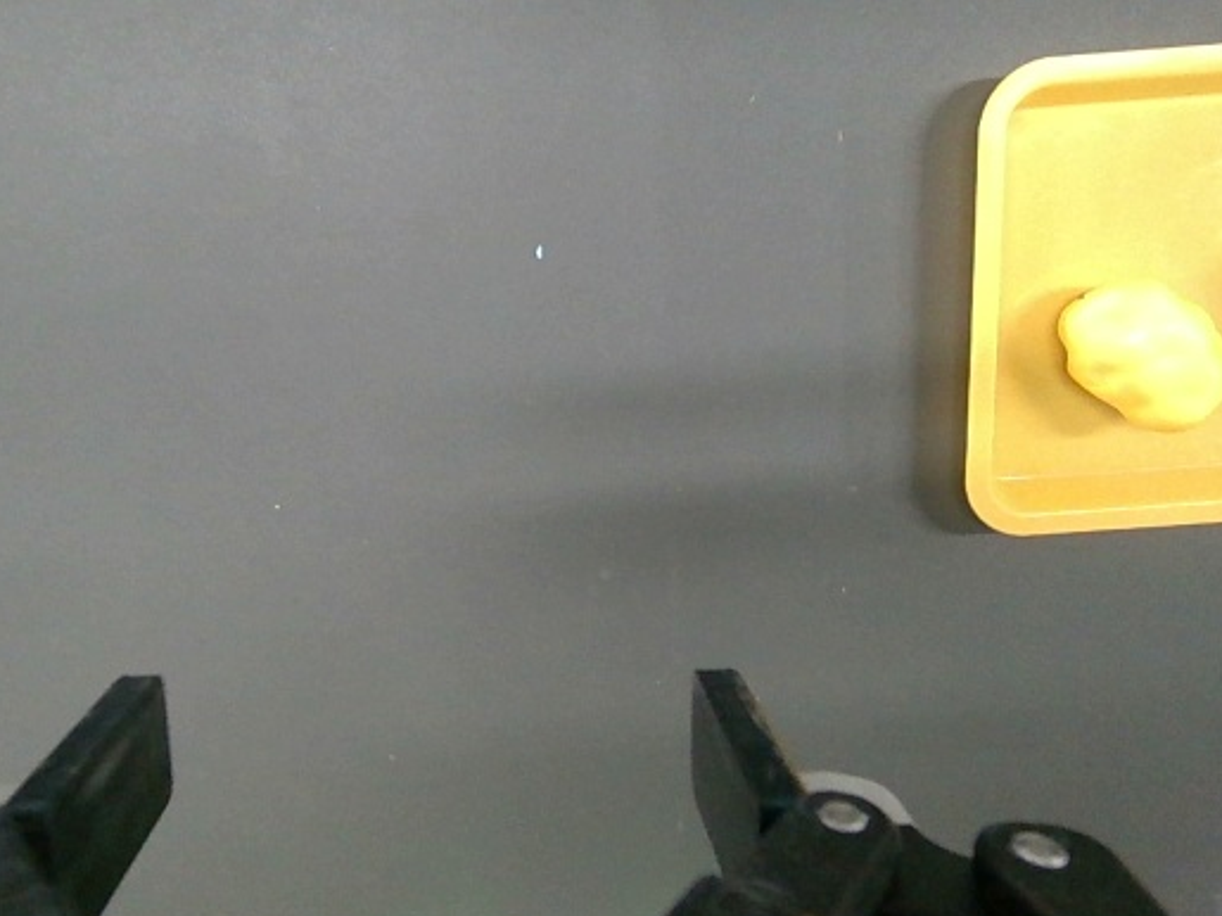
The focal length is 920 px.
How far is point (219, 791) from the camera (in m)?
0.60
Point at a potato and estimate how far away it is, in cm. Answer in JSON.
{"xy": [1144, 354], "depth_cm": 47.7}
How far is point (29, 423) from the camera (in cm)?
54.8
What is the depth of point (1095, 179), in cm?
50.9
